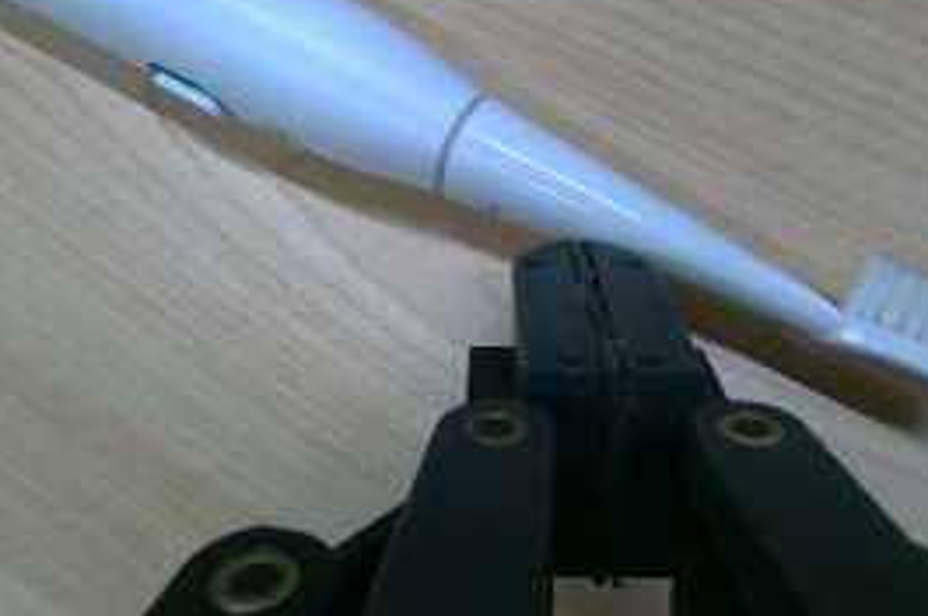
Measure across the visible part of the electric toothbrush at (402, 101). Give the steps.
Actual size ≈ 2.1 cm
Opposite edges: (368, 173), (427, 50)
Apparent size = √((427 − 368)² + (173 − 50)²) = 136 px
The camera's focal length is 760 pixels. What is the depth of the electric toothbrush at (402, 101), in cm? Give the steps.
Depth = focal length × actual size ÷ apparent size = 760 × 2.1 ÷ 136 = 11.7 cm
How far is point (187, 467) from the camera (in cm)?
11.2
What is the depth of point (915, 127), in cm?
12.4
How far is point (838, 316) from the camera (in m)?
0.103
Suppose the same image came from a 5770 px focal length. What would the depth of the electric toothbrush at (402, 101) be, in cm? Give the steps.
Depth = focal length × actual size ÷ apparent size = 5770 × 2.1 ÷ 136 = 89.1 cm
